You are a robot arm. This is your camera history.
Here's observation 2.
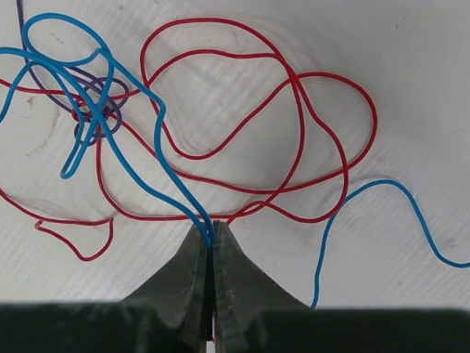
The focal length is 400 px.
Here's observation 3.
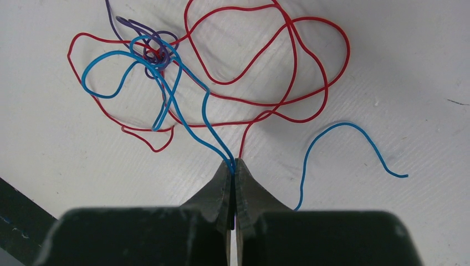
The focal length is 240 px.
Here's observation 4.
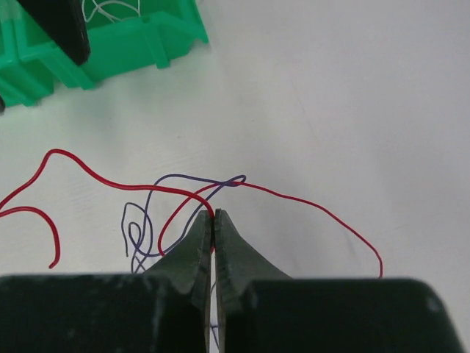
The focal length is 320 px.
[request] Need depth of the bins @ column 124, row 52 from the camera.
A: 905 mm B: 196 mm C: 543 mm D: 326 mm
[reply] D: 326 mm
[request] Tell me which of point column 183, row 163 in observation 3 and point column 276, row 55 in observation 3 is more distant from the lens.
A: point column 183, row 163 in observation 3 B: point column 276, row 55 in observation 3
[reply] A: point column 183, row 163 in observation 3
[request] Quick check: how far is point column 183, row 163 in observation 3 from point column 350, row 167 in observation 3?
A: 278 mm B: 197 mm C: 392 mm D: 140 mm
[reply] D: 140 mm
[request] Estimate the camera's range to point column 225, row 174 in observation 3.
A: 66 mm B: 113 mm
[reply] B: 113 mm
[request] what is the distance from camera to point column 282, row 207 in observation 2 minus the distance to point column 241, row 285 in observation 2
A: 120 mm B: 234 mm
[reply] A: 120 mm
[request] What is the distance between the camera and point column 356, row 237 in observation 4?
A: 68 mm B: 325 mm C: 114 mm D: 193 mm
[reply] B: 325 mm
